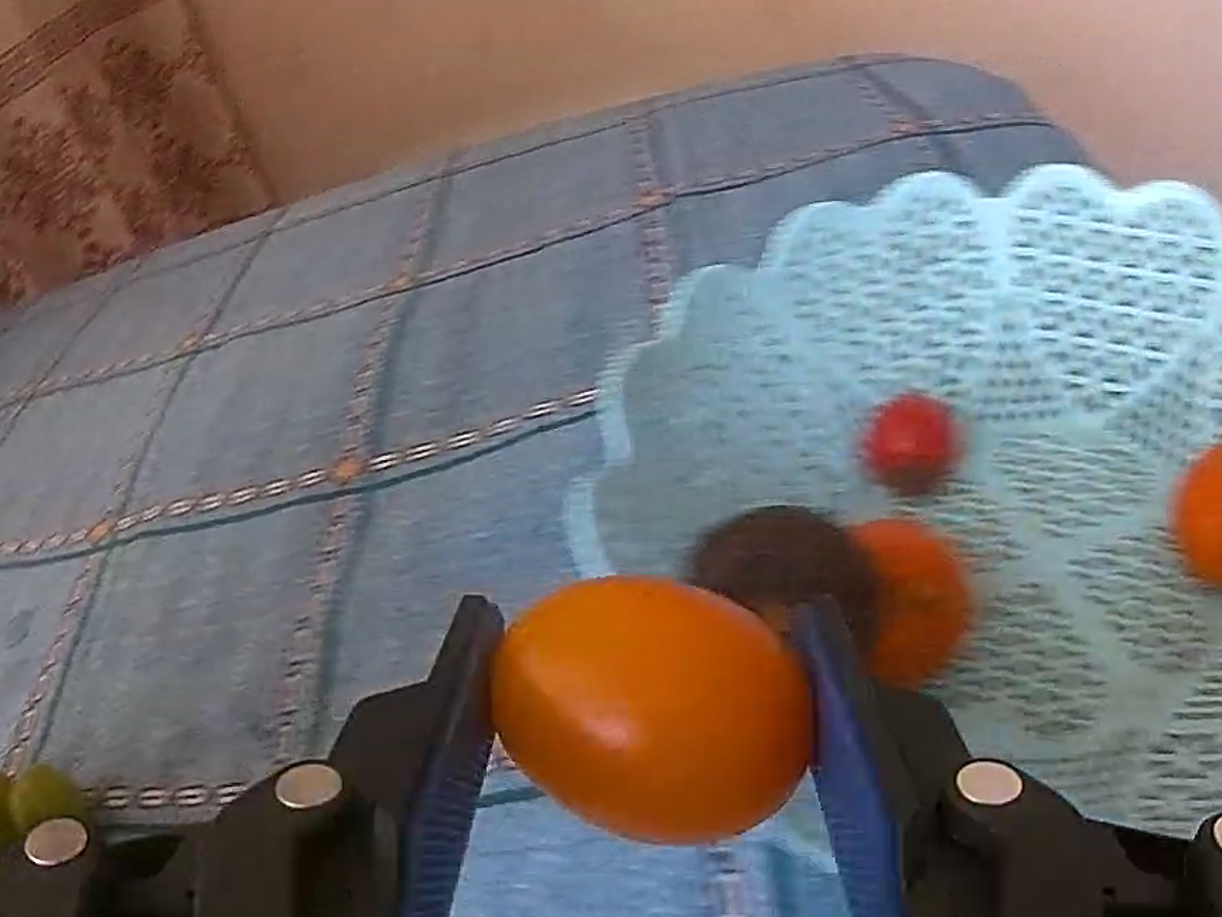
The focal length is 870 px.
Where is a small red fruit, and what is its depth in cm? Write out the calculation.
Pixel: (914, 443)
Edges: (889, 488), (934, 398)
Span in the image = √((934 - 889)² + (488 - 398)²) = 101 px
Actual span ≈ 2.7 cm
Depth = focal length · actual span / span in the image = 870 · 2.7 / 101 = 23.3 cm
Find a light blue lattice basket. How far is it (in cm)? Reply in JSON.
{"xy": [1094, 329], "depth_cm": 23.9}
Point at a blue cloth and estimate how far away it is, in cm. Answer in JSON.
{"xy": [191, 501], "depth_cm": 31.9}
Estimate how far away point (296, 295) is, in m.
0.427
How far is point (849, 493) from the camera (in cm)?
23.5
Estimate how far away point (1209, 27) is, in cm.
101.6
